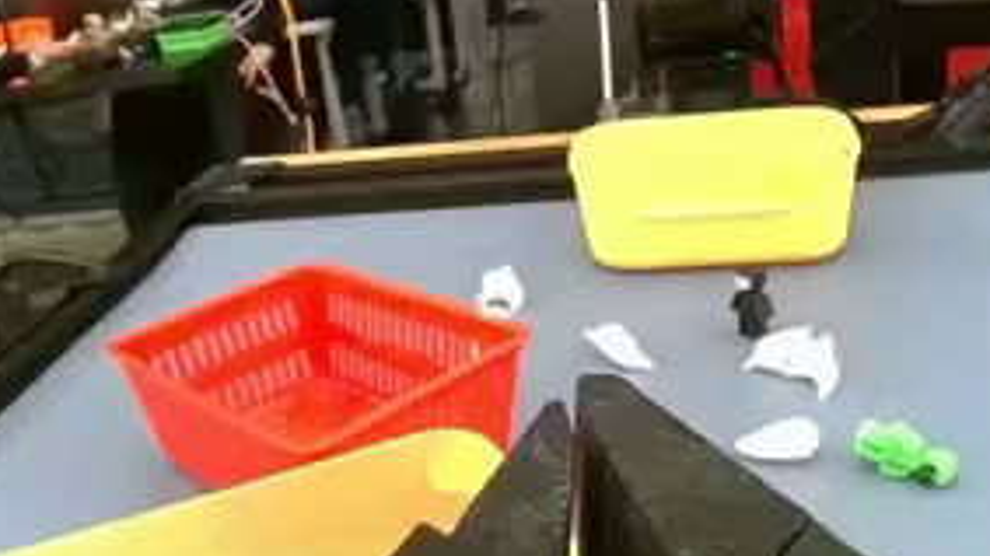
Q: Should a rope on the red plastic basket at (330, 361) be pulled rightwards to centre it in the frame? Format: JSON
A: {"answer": "yes"}
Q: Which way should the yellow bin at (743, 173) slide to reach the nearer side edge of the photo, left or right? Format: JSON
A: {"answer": "right"}
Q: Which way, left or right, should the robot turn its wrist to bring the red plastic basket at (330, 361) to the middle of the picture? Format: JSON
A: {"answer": "left"}
